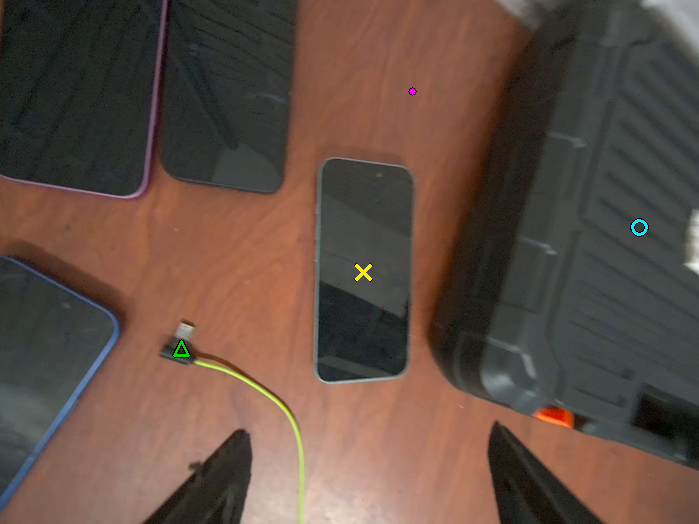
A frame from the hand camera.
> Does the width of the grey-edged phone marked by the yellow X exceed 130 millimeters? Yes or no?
No
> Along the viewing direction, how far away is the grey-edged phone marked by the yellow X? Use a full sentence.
From the viewpoint of this photo, the grey-edged phone marked by the yellow X is 219 millimeters away.
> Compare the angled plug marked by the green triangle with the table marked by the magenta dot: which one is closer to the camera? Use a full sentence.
In the comparison between the angled plug marked by the green triangle and the table marked by the magenta dot, the closer to the camera is the angled plug.
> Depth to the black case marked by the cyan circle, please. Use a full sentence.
The camera is separated from the black case marked by the cyan circle by 203 millimeters.
